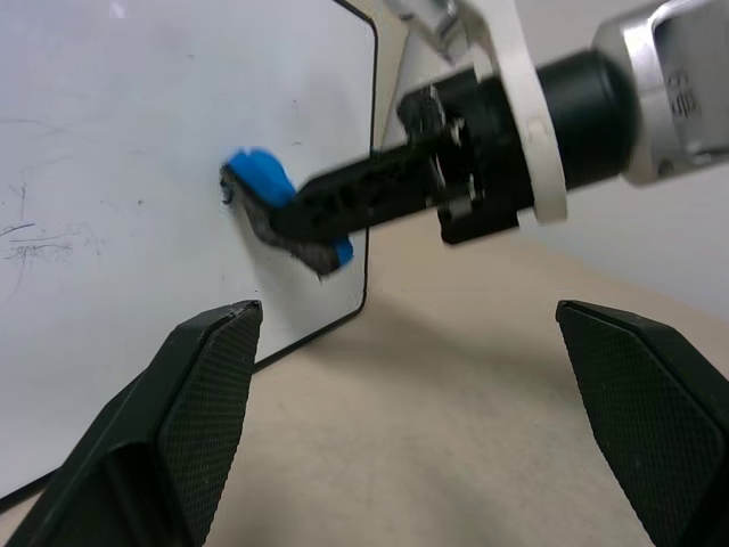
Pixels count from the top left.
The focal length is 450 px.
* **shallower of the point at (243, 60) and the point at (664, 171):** The point at (664, 171).
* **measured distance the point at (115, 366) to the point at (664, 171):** 204 millimetres.
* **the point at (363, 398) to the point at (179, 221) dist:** 124 millimetres.
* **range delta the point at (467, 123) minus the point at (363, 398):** -82 millimetres.
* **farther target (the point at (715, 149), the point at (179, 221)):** The point at (179, 221).
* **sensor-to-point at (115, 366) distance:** 161 millimetres.
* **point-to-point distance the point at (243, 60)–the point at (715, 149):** 186 millimetres.
